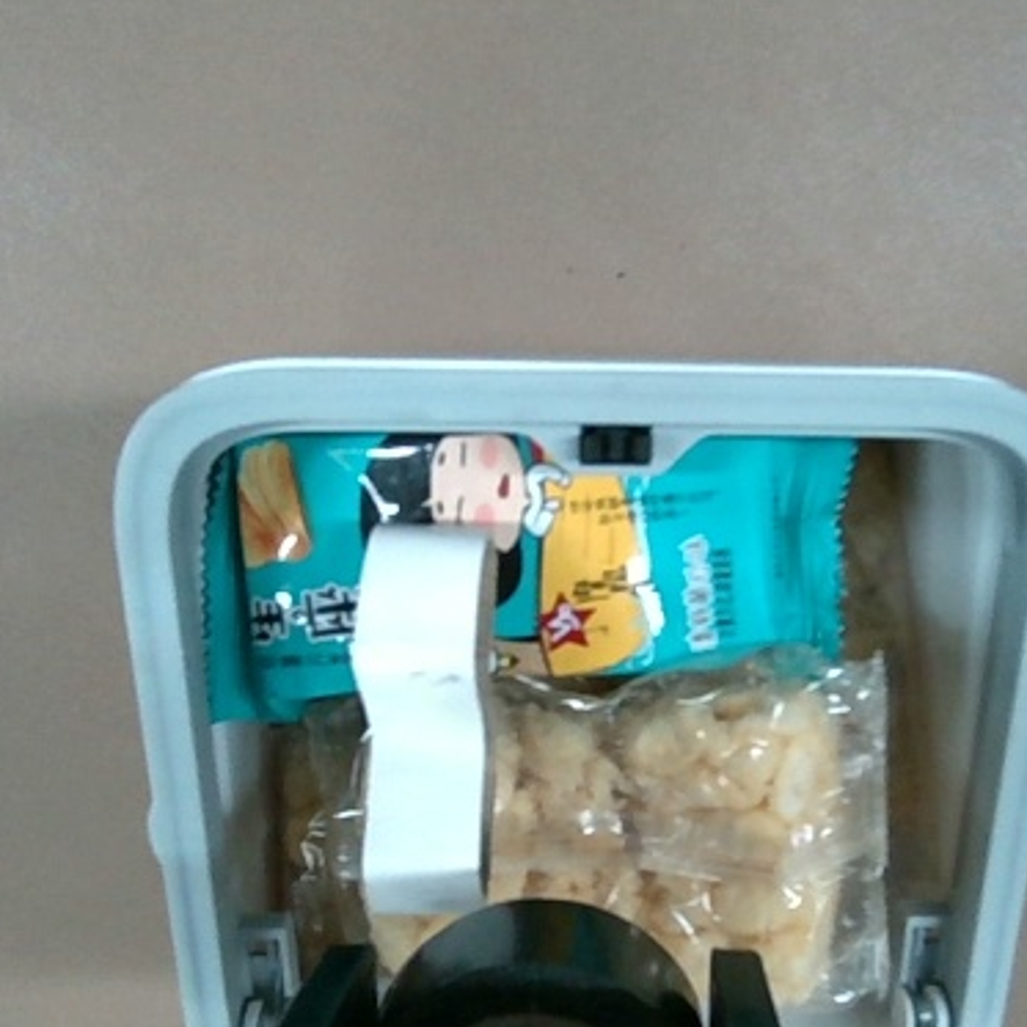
### If the white tape roll and the packet at (703, 560) were packed in a box in reverse order from how the photo shows them, which side would the white tape roll be on, left or right?
Right

### If this photo were printed on thin paper and held up to a light, would the packet at (703, 560) look to the right or left of the white tape roll when seen from the front?
Right

